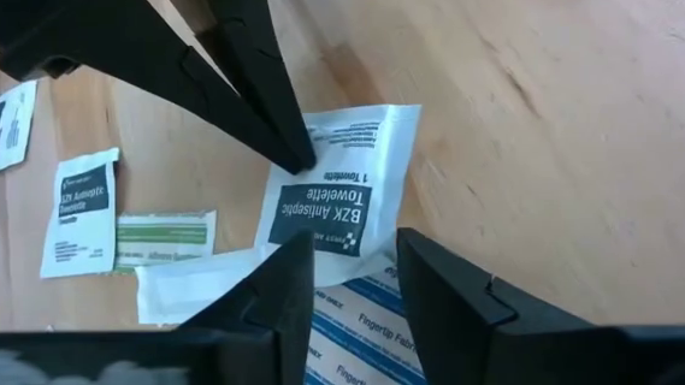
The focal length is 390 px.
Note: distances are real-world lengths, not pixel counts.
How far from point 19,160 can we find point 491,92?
0.234 metres

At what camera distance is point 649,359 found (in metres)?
0.038

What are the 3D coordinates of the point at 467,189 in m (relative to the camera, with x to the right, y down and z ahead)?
(0.033, -0.001, 0.107)

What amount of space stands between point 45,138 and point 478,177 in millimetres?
215

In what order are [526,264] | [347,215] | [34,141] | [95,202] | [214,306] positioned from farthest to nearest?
1. [34,141]
2. [95,202]
3. [347,215]
4. [526,264]
5. [214,306]

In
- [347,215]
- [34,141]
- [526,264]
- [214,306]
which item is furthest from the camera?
[34,141]

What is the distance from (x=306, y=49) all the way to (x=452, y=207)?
0.253ft

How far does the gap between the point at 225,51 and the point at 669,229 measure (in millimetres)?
117

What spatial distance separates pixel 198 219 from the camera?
0.469 ft

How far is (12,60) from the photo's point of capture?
8.6cm

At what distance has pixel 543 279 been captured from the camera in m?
0.095

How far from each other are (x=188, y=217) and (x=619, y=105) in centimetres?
13.8

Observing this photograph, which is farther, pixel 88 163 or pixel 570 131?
pixel 88 163

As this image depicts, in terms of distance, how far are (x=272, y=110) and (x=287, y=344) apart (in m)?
0.073

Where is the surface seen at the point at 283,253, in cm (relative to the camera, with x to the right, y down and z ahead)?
(-1.3, 1.4, 8.8)

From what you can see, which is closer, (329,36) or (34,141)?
(329,36)

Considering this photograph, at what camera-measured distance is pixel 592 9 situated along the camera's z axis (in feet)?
0.340

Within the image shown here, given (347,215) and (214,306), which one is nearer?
(214,306)

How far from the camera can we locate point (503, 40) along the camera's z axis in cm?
11.1

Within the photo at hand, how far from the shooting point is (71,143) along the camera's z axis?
7.38 inches

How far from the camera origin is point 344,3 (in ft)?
0.450

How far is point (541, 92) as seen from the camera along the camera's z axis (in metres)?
0.104

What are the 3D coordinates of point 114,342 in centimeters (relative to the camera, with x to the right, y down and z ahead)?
(-2.0, 1.3, 3.4)
